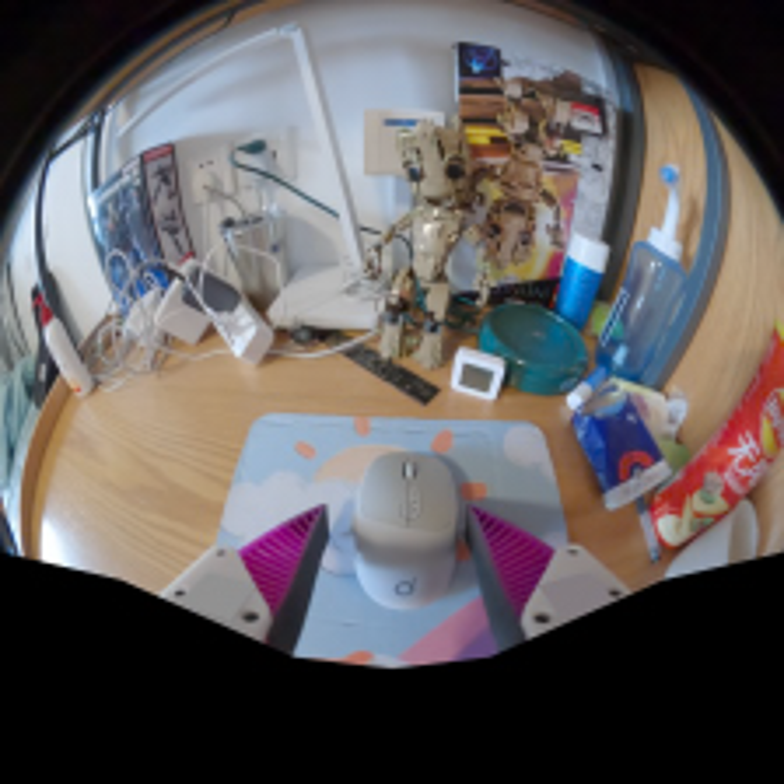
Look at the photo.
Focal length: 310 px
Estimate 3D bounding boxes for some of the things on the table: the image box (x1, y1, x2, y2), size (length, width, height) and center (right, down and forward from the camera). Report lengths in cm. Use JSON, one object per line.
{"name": "blue plastic packet", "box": [570, 382, 672, 511], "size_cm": [11.1, 8.3, 3.0], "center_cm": [20.3, 4.8, 21.6]}
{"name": "small white digital clock", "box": [452, 346, 508, 399], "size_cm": [4.7, 1.5, 4.4], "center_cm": [7.5, -1.4, 26.6]}

